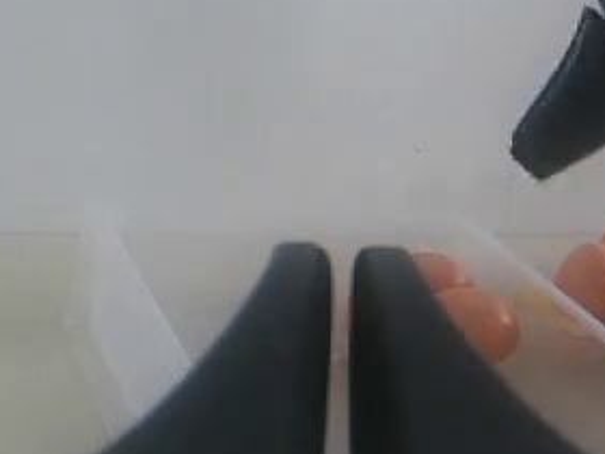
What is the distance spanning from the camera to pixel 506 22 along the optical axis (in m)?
0.693

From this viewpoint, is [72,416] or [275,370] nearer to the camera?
[275,370]

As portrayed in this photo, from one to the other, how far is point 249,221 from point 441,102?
0.152 m

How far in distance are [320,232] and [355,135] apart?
7.4cm

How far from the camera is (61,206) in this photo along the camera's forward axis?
0.683 meters

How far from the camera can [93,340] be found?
23.26 inches

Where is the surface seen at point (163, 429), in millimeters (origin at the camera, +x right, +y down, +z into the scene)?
(-10, 14, 80)

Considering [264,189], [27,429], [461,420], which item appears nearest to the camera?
[461,420]

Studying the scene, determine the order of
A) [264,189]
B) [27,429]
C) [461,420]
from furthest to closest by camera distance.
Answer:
[264,189], [27,429], [461,420]

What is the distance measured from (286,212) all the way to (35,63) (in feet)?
0.633

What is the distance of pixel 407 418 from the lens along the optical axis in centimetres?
8.0

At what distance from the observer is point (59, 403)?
0.539 m

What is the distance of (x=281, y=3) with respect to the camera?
2.132ft

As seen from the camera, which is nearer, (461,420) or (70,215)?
(461,420)

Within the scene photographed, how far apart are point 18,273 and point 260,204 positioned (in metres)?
0.159

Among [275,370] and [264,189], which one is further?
[264,189]

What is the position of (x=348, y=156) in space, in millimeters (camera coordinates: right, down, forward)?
(31, -47, 714)

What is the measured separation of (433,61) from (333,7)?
0.266 feet

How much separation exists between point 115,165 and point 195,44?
9.3 cm

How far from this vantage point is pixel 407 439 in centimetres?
7.6

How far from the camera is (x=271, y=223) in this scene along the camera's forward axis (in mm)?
724

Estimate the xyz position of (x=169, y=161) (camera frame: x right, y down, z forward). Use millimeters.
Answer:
(-85, -42, 684)

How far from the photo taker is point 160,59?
650 mm
